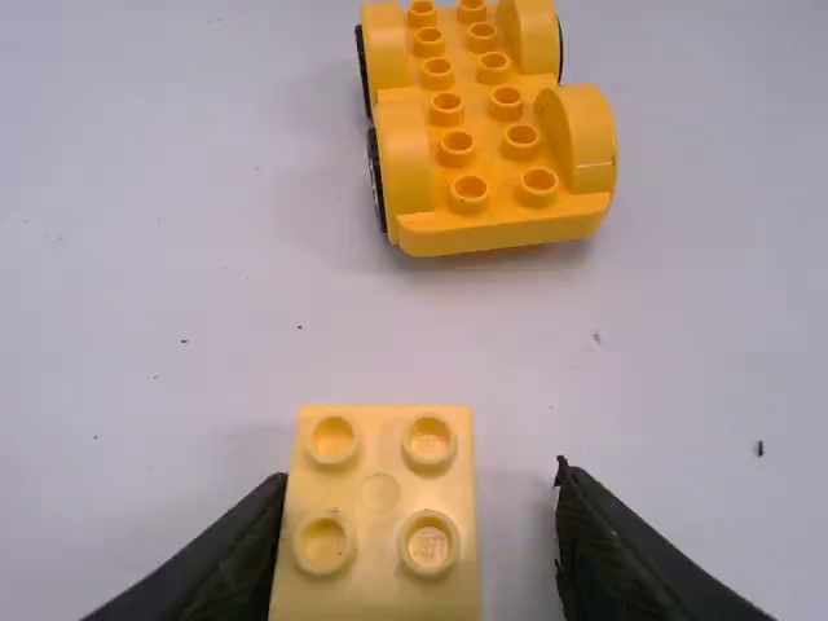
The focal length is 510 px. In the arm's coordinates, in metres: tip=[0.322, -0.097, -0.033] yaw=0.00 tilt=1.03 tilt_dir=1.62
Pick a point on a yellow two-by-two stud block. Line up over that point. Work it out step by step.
Yellow two-by-two stud block: at (381, 511)
Going straight down, the gripper lands at: (427, 498)
Error right in the picture ≈ -0.007 m
Error up in the picture ≈ -0.006 m
Picture right, in the arm's axes = (cos(yaw), sin(yaw)) = (cos(0.00), sin(0.00)) = (1.000, 0.000)
Picture up, in the arm's axes = (-sin(yaw), cos(yaw)) = (0.000, 1.000)
Move = error right · picture right + error up · picture up = -0.007 · (1.000, 0.000) + (-0.006) · (0.000, 1.000) = (-0.007, -0.006) m
New position = tip + move = (0.322, -0.097) + (-0.007, -0.006) = (0.315, -0.103) m
Distance to move = √((-0.007)² + (-0.006)²) = 0.009 m
Already lined up (within 0.02 m)? 0.009 < 0.02, so yes
